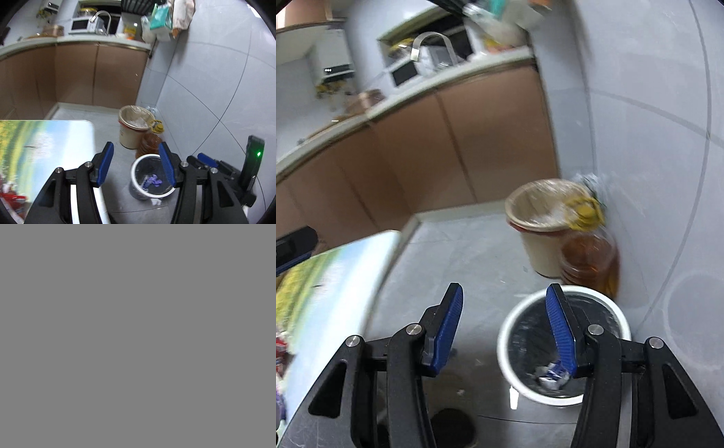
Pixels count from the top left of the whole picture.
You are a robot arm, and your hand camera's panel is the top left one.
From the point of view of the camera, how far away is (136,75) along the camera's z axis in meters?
0.941

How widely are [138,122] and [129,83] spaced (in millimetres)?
411

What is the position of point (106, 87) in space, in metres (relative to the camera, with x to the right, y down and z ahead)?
(-0.294, -0.276, 0.973)

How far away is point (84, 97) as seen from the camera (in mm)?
997

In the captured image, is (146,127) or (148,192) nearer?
(148,192)

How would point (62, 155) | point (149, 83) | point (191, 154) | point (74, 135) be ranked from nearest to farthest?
point (62, 155) < point (74, 135) < point (191, 154) < point (149, 83)

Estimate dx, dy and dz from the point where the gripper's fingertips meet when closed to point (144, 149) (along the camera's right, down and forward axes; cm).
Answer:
(5.0, 18.2, 54.5)

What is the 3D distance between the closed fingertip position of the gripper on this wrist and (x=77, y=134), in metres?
0.252

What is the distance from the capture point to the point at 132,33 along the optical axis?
103.2 centimetres

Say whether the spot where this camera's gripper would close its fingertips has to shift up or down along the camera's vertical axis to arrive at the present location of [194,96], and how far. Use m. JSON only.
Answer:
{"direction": "up", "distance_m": 0.135}

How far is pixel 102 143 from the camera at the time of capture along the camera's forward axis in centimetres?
83.6

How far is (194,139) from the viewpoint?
0.450 metres

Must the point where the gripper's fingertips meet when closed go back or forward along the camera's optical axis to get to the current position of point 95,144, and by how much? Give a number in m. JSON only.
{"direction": "forward", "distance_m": 0.161}

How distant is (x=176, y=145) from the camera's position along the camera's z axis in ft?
1.930

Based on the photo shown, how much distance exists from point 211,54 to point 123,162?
0.880 m

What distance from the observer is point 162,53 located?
2.232 ft

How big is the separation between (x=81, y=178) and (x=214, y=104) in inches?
18.75

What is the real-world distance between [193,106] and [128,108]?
511 millimetres

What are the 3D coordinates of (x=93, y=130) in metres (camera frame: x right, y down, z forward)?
(-0.142, 0.049, 0.331)

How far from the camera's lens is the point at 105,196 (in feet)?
1.624

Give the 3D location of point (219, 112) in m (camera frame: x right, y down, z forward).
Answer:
(0.328, -0.012, 0.325)

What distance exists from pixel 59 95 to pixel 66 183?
121.0 centimetres

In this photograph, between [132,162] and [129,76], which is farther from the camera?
[129,76]

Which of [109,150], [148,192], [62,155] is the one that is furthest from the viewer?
[148,192]

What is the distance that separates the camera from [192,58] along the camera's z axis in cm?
48.3

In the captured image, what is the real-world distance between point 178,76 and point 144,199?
2.651ft

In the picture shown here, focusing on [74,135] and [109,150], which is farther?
[74,135]
